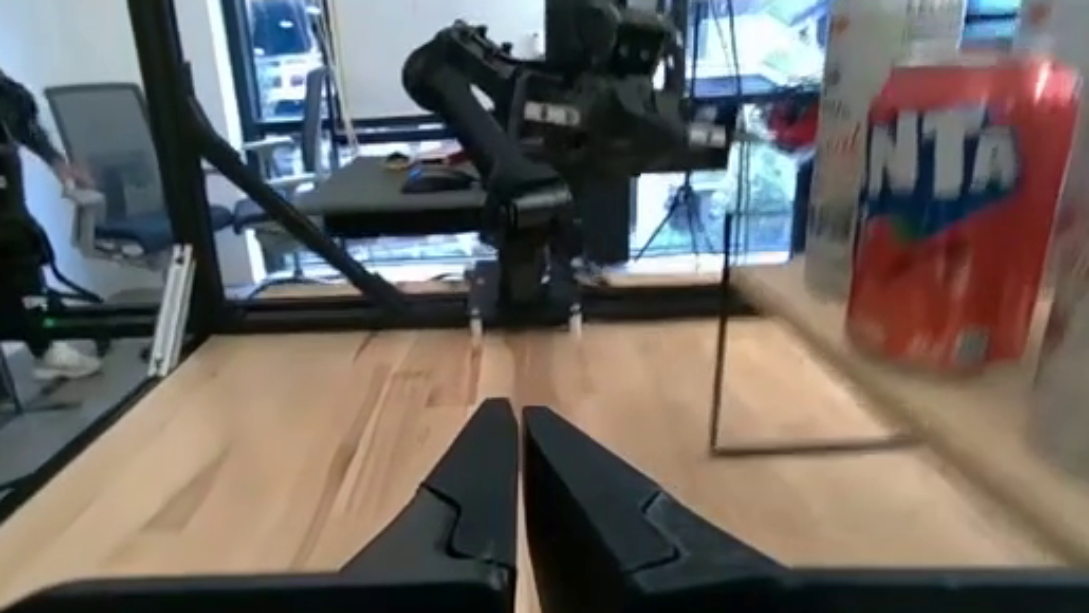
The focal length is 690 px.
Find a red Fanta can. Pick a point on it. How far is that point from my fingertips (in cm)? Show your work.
Where the fingertips would meet: at (532, 427), depth ≈ 10.9 cm
Red Fanta can: at (973, 113), depth ≈ 23.4 cm
Ahead = object depth - fingertip depth = 23.4 - 10.9 = 12.5 cm
Right of the fingertips ≈ 16.5 cm
Down from the fingertips ≈ -8.7 cm
Straight-line distance = √(ahead² + right² + down²) = √(12.5² + 16.5² + (-8.7)²) = 22.5 cm
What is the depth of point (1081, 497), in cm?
20.0
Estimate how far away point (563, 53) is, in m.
0.56
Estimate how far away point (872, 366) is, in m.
0.29
